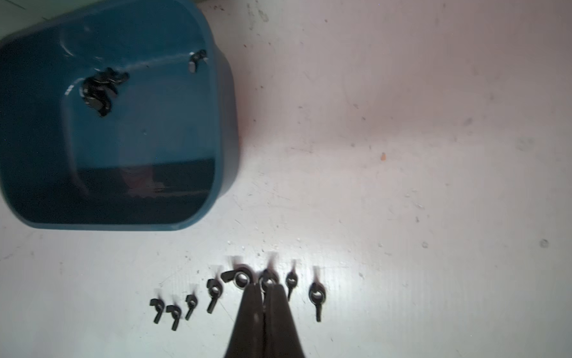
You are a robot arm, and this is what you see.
In this photo, does the point at [398, 192] lie less than 33 cm from the point the shot was taken from? Answer: yes
Tell me the distance between the camera and the point at [17, 138]. Round it. Answer: 21 cm
Depth to the point at [388, 135], please. Round it. Answer: 19 cm
Distance of the point at [240, 195] from camera < 30 cm? Answer: yes
